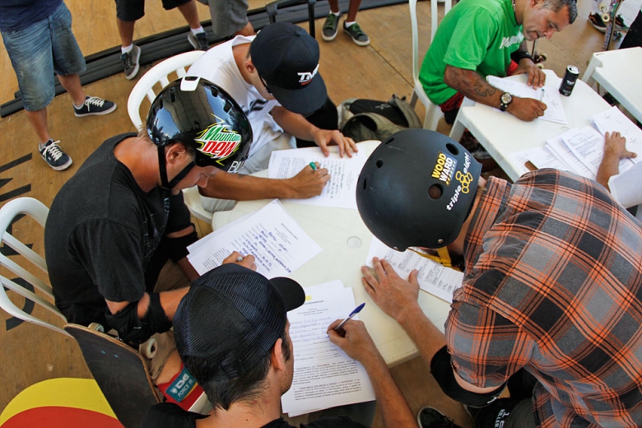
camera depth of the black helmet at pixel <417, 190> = 91.3cm.
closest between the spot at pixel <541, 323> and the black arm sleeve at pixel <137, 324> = The spot at pixel <541, 323>.
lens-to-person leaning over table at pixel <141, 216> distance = 116.2cm.
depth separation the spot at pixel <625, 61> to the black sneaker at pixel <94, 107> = 73.7cm.
